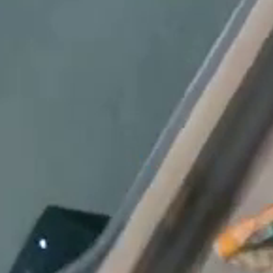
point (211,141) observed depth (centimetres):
30.9
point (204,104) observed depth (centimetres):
31.9
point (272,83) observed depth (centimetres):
31.7
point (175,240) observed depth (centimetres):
30.4
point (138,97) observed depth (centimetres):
133.0
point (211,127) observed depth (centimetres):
30.9
